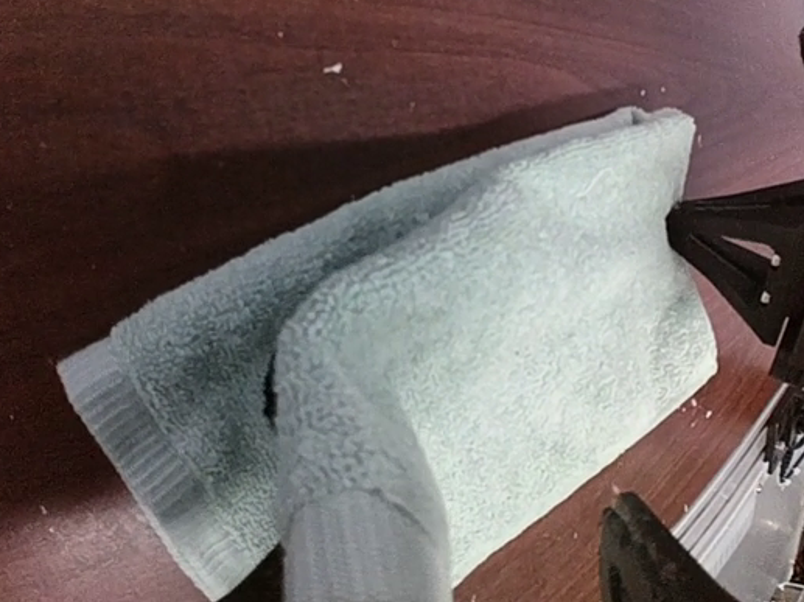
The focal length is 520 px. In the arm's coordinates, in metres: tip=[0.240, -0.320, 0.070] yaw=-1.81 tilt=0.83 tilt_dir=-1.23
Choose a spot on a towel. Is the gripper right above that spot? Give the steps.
Towel: pixel (478, 332)
Going straight down, the gripper lands at: (334, 431)
Gap right in the picture: about 0.042 m
Gap up in the picture: about 0.027 m
Picture right, in the arm's axes = (cos(yaw), sin(yaw)) = (cos(-1.81), sin(-1.81)) = (-0.237, -0.972)
Picture up, in the arm's axes = (-sin(yaw), cos(yaw)) = (0.972, -0.237)
Move = gap right * picture right + gap up * picture up = 0.042 * (-0.237, -0.972) + 0.027 * (0.972, -0.237) = (0.016, -0.047) m
Target = tip + move = (0.240, -0.320) + (0.016, -0.047) = (0.256, -0.367) m
Length of the move = sqrt(0.016^2 + (-0.047)^2) = 0.050 m
Lined up (within 0.02 m)? 0.050 >= 0.02, so no
